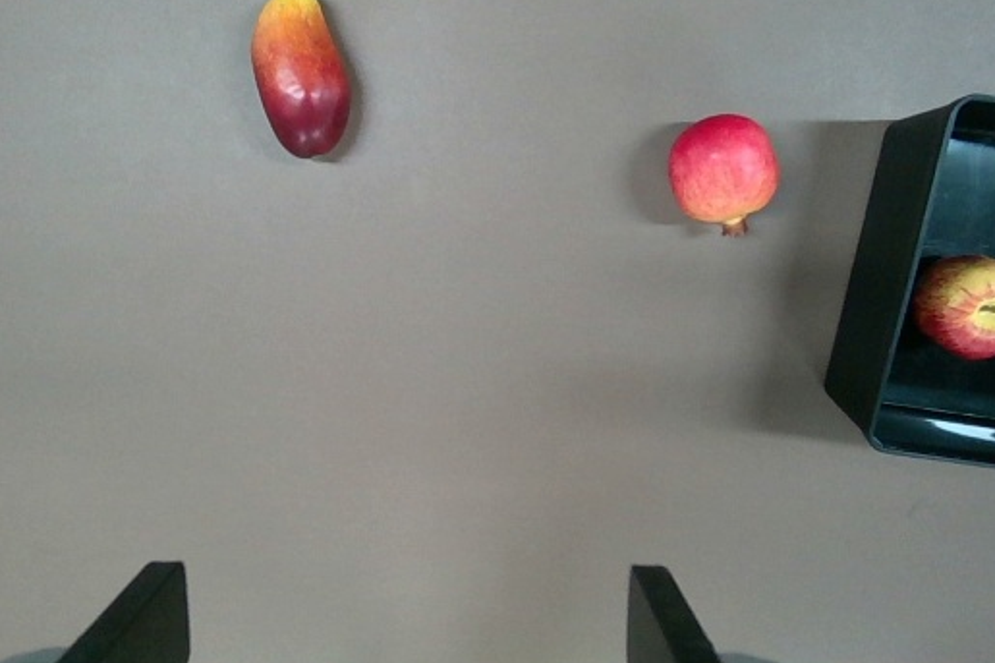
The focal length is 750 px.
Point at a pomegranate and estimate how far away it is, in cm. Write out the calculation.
Pixel: (721, 163)
Edge pixels: (688, 215), (757, 124)
Size in the image = sqrt((757 - 688)^2 + (215 - 124)^2) = 114 px
Real size ≈ 7.6 cm
Depth = focal length * real size / size in the image = 750 * 7.6 / 114 = 50.0 cm
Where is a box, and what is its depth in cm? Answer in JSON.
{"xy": [970, 178], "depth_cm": 57.1}
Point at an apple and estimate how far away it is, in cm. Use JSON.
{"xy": [974, 304], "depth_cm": 52.7}
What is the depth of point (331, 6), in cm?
58.3
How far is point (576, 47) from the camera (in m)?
0.57
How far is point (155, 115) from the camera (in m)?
0.61
